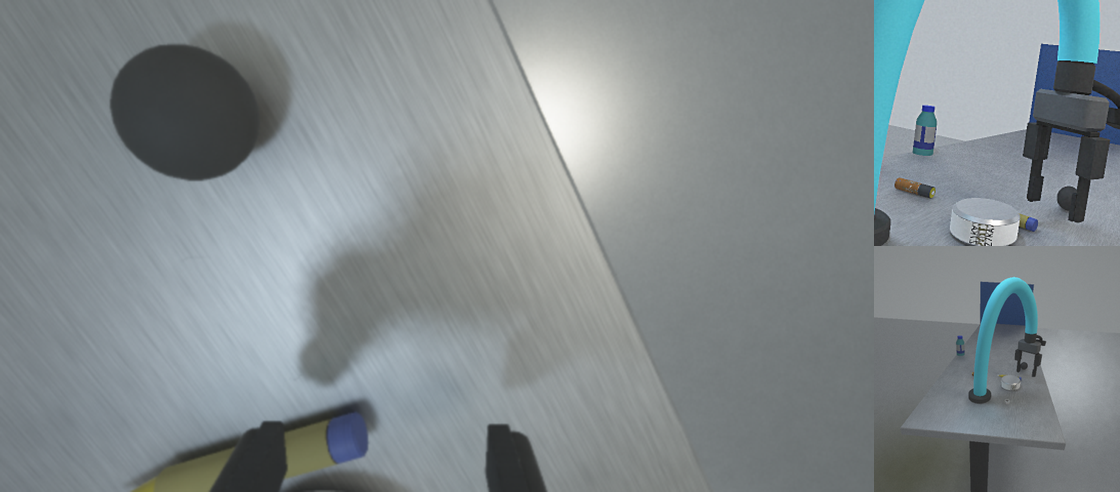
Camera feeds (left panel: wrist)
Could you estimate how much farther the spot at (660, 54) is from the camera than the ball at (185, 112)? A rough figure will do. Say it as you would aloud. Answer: Seventy-three centimetres
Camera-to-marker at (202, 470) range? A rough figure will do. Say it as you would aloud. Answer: Sixteen centimetres
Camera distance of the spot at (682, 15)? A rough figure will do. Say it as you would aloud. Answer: Eighty-one centimetres
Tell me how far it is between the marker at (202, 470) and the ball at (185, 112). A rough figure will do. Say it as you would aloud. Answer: Fourteen centimetres
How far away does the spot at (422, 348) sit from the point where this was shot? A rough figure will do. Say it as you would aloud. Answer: Seventeen centimetres
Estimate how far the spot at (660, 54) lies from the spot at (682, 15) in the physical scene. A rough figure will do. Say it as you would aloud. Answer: Eight centimetres
